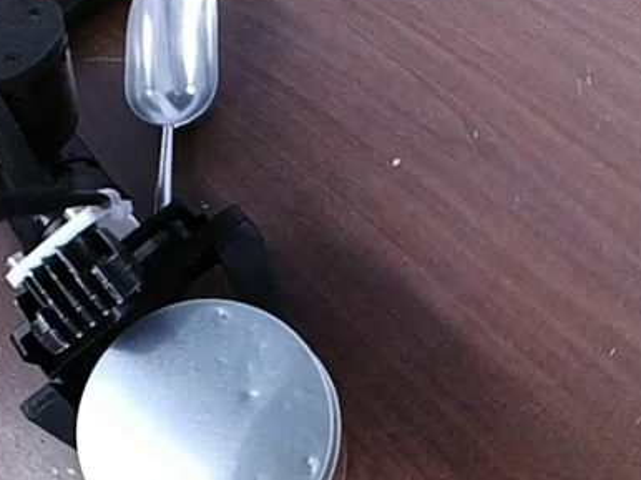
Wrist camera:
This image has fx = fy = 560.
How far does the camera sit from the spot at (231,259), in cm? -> 22.4 centimetres.
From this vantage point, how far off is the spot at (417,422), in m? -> 0.253 metres.
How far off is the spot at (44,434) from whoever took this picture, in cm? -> 26.2 centimetres.
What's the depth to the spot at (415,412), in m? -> 0.255 metres.
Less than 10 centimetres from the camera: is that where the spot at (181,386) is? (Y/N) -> N.
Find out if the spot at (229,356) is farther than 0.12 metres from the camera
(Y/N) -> Y.
